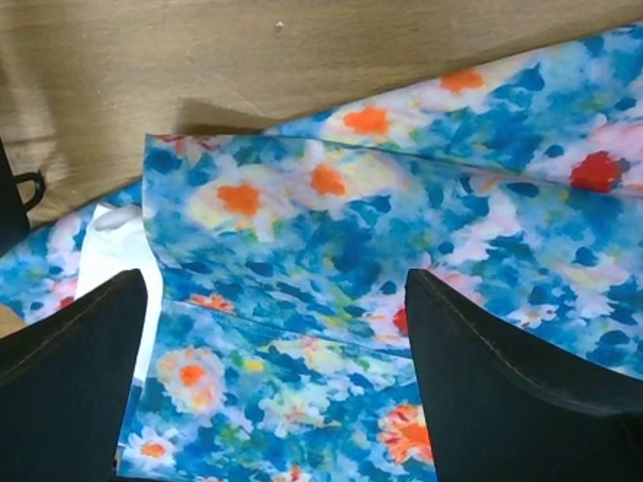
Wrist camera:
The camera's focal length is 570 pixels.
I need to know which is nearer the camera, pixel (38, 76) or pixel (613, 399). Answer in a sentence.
Pixel (613, 399) is closer to the camera.
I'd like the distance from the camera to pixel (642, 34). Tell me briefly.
Maybe 7.6 in.
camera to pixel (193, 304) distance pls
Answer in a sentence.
It's roughly 11.0 in from the lens.
